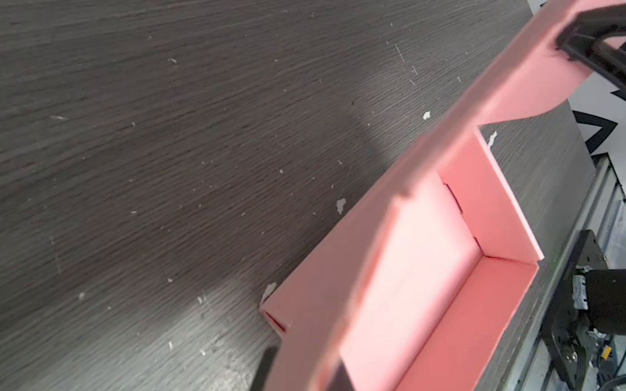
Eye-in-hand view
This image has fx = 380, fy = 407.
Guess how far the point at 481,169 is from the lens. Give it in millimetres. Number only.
252
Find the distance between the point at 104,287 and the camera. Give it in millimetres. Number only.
160
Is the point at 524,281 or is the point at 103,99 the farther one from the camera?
point at 524,281
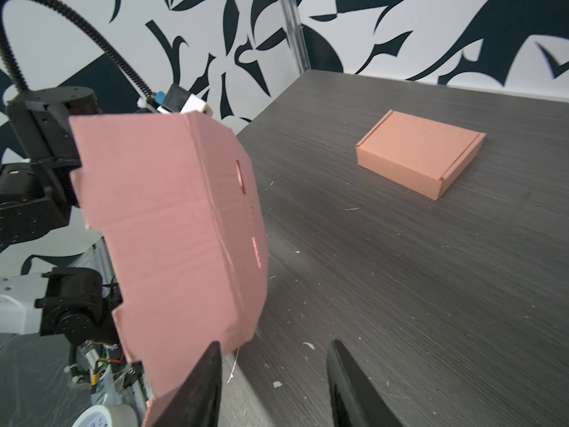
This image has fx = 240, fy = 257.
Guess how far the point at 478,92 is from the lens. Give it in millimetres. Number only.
464
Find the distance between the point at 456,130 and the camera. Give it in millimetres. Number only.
381
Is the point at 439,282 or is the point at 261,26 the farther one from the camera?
point at 261,26
